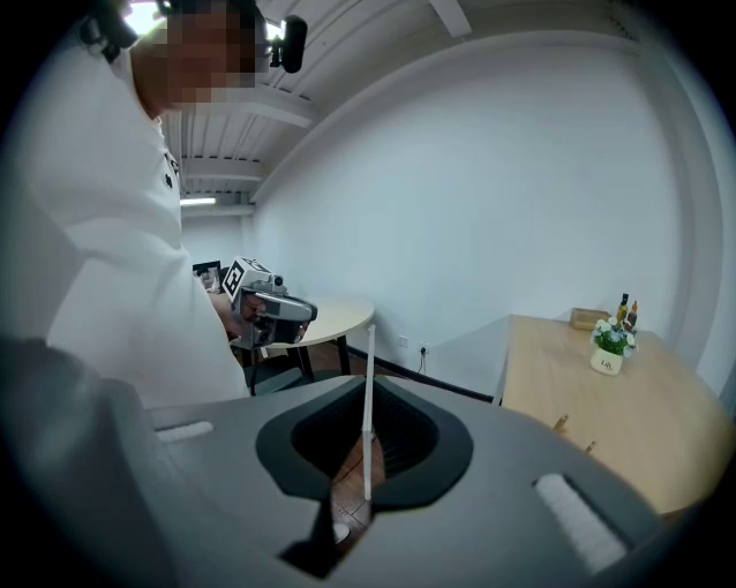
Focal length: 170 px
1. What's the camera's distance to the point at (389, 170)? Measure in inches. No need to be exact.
approximately 46 inches
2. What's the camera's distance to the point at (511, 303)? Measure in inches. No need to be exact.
approximately 33 inches
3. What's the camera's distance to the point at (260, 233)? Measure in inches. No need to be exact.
approximately 134 inches
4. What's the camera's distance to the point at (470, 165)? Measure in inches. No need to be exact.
approximately 32 inches
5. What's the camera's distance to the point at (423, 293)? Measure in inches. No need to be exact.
approximately 49 inches
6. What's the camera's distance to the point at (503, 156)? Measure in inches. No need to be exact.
approximately 26 inches
